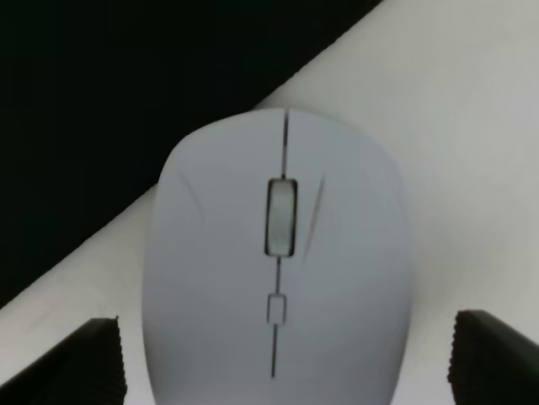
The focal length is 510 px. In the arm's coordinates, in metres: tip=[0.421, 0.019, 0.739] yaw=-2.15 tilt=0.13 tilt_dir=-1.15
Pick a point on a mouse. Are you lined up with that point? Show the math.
Mouse: pixel (278, 252)
Going straight down, the gripper lands at: (288, 330)
Error right in the picture ≈ -0.003 m
Error up in the picture ≈ 0.023 m
Picture right, in the arm's axes = (cos(yaw), sin(yaw)) = (cos(-2.15), sin(-2.15)) = (-0.547, -0.837)
Picture up, in the arm's axes = (-sin(yaw), cos(yaw)) = (0.837, -0.547)
Move = error right × picture right + error up × picture up = -0.003 × (-0.547, -0.837) + 0.023 × (0.837, -0.547) = (0.021, -0.010) m
Target = tip + move = (0.421, 0.019) + (0.021, -0.010) = (0.442, 0.009) m
Distance to move = √(0.021² + (-0.010)²) = 0.023 m
Lined up (within 0.02 m)? 0.023 ≥ 0.02, so no
